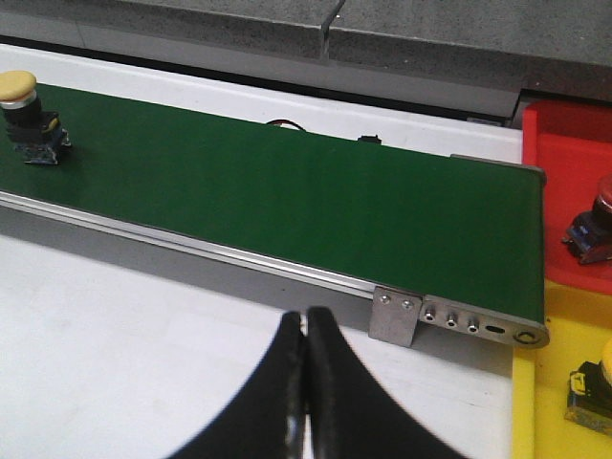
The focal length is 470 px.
the yellow domed button at pixel (x=17, y=83) from gripper fingertips (millimeters): 377
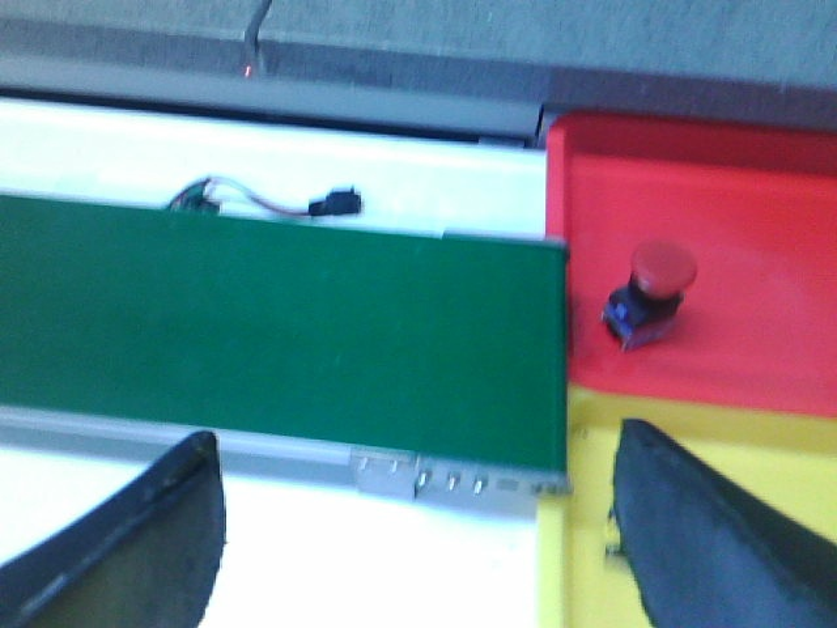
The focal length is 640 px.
the red button from gripper fingertips (millimeters): 305
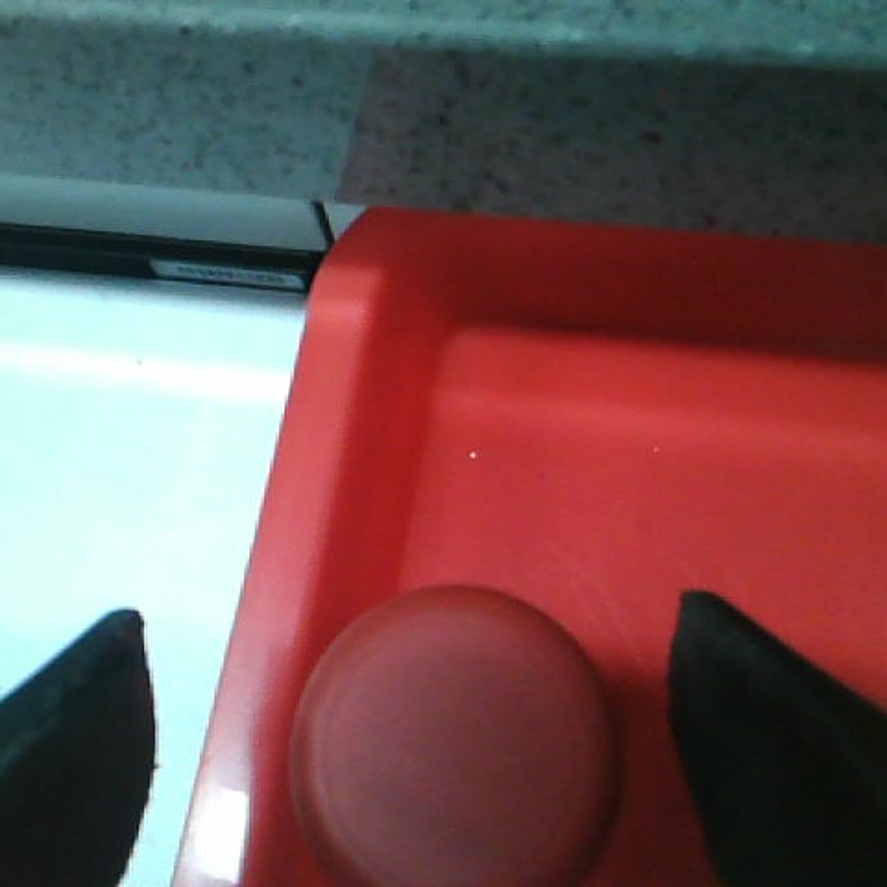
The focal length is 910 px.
the red tray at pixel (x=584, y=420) from gripper fingertips (millimeters): 93
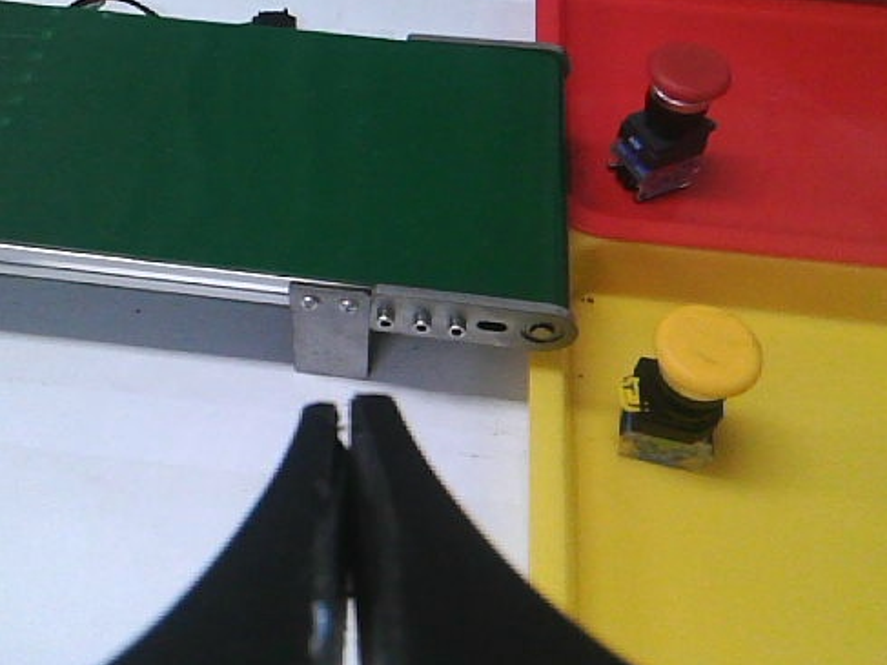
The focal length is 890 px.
the red button at pixel (x=689, y=73) from gripper fingertips (millimeters): 353
